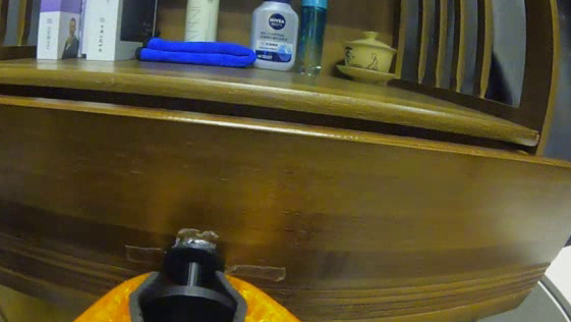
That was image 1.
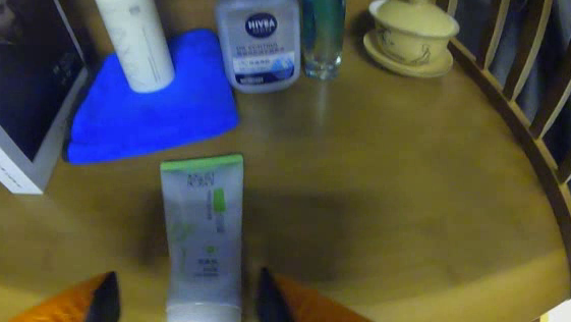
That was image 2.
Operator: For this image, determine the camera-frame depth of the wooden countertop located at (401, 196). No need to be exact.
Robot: 210 millimetres.
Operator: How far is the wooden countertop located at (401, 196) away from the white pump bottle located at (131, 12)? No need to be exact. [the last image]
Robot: 234 millimetres.
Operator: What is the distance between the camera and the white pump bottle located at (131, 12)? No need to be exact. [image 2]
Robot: 196 millimetres.
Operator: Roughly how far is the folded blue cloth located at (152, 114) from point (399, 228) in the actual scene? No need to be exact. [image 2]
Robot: 189 millimetres.
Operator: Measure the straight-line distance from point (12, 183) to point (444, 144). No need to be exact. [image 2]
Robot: 328 millimetres.
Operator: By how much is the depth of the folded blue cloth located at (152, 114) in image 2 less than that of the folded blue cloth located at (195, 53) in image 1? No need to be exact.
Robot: 146 millimetres.
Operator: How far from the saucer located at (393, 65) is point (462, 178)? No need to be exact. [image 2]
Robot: 124 millimetres.
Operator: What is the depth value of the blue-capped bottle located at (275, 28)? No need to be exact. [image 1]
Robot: 437 millimetres.
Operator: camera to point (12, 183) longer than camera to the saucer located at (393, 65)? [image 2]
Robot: Nope.
